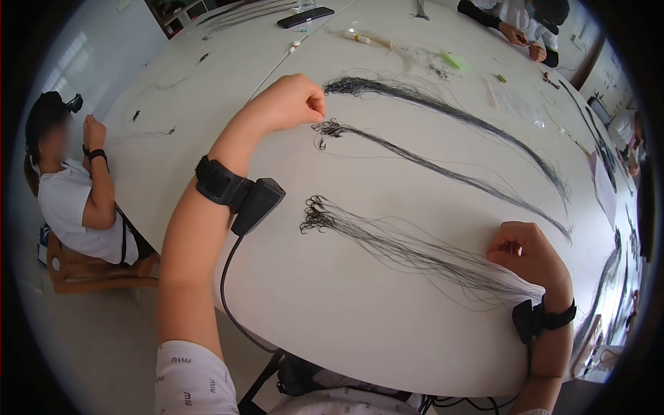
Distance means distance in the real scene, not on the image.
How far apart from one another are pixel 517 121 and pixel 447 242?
1.018 ft

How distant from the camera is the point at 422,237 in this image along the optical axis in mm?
240

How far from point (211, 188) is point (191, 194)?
0.031 metres

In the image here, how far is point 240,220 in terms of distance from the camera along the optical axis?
0.213m

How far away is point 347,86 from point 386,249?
0.268m

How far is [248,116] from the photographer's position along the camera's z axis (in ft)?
0.601

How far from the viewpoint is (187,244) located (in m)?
0.187

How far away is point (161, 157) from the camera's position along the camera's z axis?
32.2 cm

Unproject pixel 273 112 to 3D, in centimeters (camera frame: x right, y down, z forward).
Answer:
(-6.1, -10.0, 19.9)

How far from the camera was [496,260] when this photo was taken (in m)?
0.197

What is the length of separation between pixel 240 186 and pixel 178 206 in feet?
0.251

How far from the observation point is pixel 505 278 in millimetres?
206

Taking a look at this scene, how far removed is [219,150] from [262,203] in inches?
2.76

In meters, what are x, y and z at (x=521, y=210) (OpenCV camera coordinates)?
(0.296, 0.003, 0.230)

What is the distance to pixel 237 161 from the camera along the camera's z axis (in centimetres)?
19.2

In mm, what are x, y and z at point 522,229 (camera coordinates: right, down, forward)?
(226, 25, 172)

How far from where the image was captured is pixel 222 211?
20.9 centimetres

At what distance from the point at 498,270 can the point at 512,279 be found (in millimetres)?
31
